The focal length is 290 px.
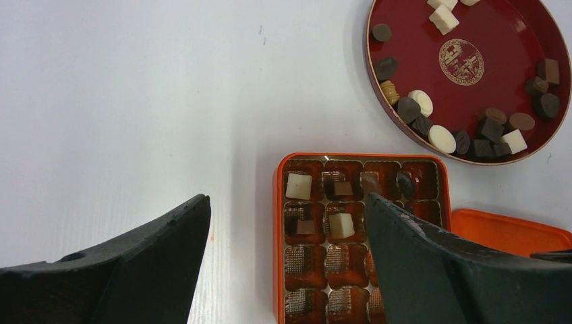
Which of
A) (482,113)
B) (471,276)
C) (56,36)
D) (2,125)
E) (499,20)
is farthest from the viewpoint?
(499,20)

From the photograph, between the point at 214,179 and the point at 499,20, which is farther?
the point at 499,20

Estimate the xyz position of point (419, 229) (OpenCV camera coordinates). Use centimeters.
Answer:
(4.3, 2.2, 9.6)

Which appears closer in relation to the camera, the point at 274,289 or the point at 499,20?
the point at 274,289

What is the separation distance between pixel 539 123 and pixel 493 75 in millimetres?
91

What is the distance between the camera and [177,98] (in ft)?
1.104

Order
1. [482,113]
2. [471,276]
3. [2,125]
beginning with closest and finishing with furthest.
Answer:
[471,276], [2,125], [482,113]

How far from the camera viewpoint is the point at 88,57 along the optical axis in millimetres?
329

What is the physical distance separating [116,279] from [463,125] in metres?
0.423

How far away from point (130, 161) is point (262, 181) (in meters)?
0.145

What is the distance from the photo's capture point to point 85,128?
0.315 meters

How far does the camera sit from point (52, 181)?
0.989 ft

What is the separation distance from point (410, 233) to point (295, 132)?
0.877ft

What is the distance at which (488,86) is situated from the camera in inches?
15.86

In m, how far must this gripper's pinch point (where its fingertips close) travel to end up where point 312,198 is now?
0.174

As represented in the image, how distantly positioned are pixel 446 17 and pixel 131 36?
40.6 centimetres

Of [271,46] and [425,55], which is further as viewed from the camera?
[425,55]

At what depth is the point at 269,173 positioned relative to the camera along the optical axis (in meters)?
0.338

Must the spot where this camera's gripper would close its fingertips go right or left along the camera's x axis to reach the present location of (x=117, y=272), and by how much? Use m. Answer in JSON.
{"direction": "left", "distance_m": 0.039}

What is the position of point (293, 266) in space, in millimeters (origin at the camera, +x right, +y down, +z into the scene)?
(3, 107, 302)

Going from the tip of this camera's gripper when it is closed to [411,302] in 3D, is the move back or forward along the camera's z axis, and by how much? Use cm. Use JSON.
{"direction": "back", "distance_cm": 5.7}

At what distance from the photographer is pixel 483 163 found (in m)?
0.355

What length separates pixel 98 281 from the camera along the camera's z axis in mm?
61

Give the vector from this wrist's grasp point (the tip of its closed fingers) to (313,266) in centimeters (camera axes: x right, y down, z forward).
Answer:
(2.7, 9.0, 15.8)

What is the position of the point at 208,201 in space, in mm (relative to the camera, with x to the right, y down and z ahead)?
(-41, 19, 145)

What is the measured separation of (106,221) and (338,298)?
0.259 meters

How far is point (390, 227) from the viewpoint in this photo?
0.110m
